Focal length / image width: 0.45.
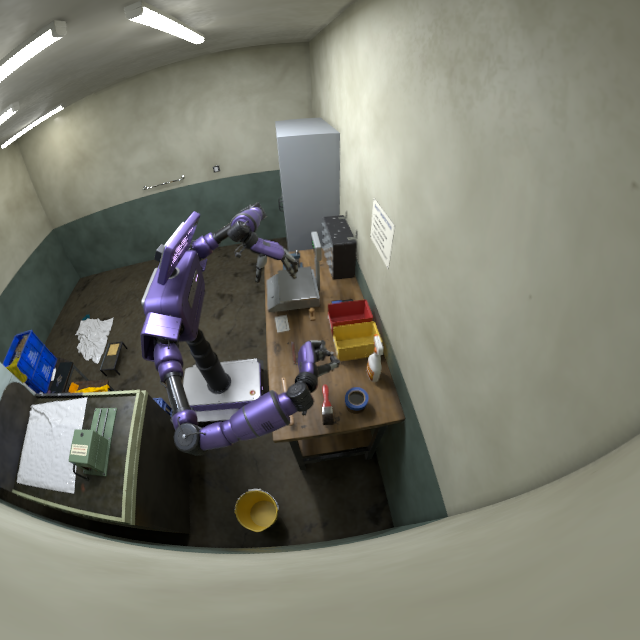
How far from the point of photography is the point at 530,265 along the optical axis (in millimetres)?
460

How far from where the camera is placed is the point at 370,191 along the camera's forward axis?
139.6cm

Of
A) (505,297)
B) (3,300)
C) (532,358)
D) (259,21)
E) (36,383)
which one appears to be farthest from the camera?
(3,300)

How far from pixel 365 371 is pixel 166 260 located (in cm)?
112.4

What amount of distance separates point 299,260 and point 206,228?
2.42 metres

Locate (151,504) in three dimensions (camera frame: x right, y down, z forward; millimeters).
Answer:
(-986, 1079, 1254)

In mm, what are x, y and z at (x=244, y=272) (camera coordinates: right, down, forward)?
(-964, -607, 3585)

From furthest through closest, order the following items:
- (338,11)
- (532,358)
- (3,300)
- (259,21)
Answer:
(3,300) > (259,21) > (338,11) > (532,358)

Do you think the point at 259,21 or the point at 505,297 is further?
the point at 259,21

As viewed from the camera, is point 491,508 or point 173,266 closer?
point 491,508

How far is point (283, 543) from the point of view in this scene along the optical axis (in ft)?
5.22

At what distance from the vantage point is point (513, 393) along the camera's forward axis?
0.55 m

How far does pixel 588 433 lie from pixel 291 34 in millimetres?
3191

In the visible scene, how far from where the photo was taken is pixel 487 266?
1.987 ft

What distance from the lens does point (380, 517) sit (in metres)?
1.70

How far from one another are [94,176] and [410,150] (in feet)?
13.44

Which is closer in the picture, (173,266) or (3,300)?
(173,266)

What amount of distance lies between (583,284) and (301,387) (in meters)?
0.89

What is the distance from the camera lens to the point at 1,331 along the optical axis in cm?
200.5

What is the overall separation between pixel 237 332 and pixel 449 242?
2500 mm

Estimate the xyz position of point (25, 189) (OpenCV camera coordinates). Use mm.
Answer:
(-4219, -1869, 2285)

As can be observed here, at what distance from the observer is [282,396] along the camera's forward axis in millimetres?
1007

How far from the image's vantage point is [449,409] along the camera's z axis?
87.5 centimetres
